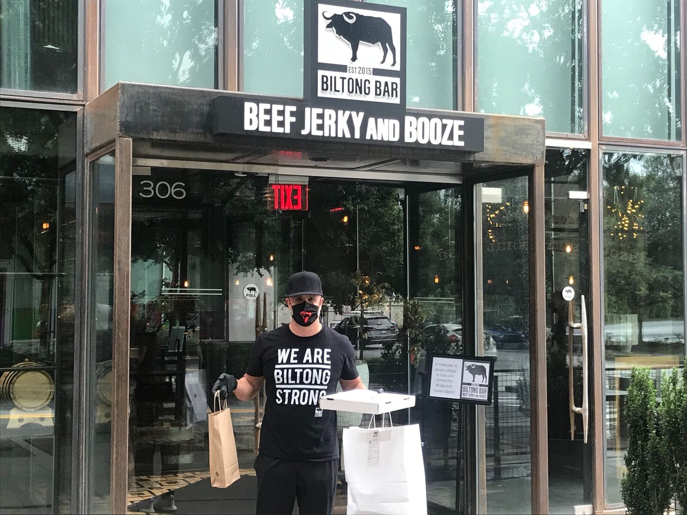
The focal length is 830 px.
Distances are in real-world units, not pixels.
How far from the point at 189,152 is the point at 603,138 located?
12.1 feet

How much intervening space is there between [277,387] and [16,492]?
2247 mm

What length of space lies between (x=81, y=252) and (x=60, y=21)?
161cm

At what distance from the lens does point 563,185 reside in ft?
24.0

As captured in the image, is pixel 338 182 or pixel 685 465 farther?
pixel 338 182

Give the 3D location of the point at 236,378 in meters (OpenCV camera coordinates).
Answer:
(-0.87, 0.98, 6.76)

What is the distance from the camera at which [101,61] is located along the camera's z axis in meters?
5.80

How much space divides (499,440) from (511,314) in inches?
43.6

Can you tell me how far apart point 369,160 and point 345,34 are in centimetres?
122

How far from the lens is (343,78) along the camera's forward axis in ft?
17.7

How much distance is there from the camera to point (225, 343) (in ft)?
21.7

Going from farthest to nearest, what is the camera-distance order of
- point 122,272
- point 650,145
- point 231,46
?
point 650,145 > point 231,46 > point 122,272

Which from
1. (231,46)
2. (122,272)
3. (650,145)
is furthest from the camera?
(650,145)

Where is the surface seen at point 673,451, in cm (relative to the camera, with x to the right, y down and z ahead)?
(215, 126, 543)

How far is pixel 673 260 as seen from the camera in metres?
7.64

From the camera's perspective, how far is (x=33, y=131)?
5691 mm

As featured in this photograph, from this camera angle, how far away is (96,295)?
17.5 feet

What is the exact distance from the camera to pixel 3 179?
5652 mm

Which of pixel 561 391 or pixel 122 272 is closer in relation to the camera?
pixel 122 272

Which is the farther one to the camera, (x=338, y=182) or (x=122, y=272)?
(x=338, y=182)

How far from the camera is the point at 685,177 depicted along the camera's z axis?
25.3 feet

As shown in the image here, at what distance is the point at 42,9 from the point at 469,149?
121 inches

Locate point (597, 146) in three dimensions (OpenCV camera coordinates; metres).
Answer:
(2.25, -0.98, 7.37)
